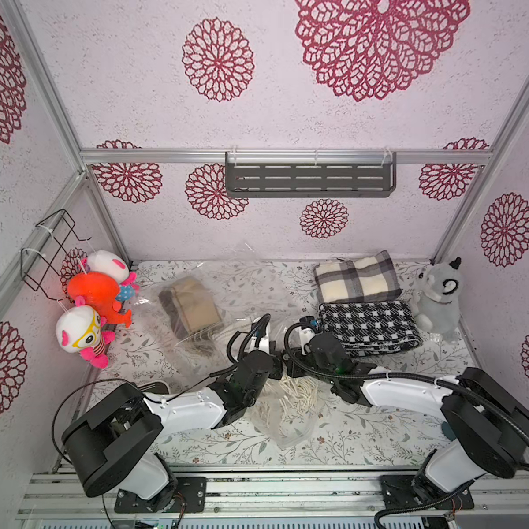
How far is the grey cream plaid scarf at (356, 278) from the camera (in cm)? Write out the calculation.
Edges: (316, 285), (396, 272)
Actual span ≈ 27.2 cm
Apparent span = √((396 − 316)² + (285 − 272)²) = 81 px
Focal length ≈ 330 px
Distance = focal length × actual span ÷ apparent span = 330 × 27.2 ÷ 81 = 110.8 cm
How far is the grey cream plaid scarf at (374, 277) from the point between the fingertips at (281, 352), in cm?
43.8
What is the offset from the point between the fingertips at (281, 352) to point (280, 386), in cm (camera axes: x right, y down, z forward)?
-0.4, 7.7, -5.0
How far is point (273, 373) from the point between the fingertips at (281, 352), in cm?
10.5
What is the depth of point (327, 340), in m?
0.687
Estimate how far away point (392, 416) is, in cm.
87.6
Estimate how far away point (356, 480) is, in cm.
78.7
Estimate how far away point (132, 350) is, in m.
1.001
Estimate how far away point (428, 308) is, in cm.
97.8
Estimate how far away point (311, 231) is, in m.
1.187
